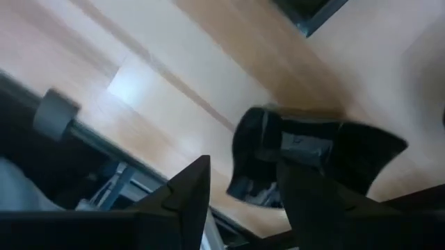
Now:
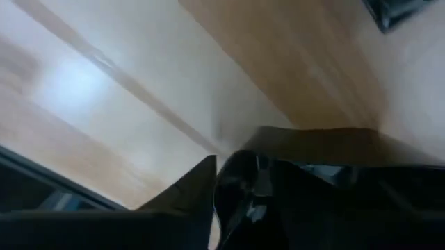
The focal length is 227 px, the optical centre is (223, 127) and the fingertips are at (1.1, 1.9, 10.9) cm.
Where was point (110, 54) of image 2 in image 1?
[158, 55]
